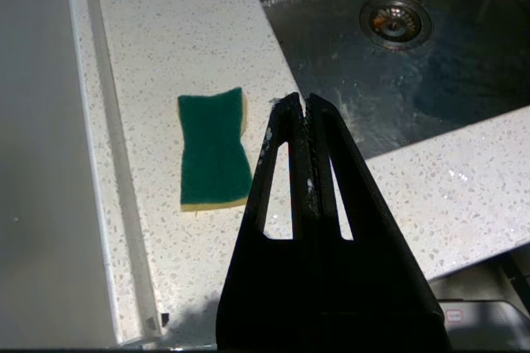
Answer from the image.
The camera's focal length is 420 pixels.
The width of the green sponge at (211, 115) is 4.7 cm.
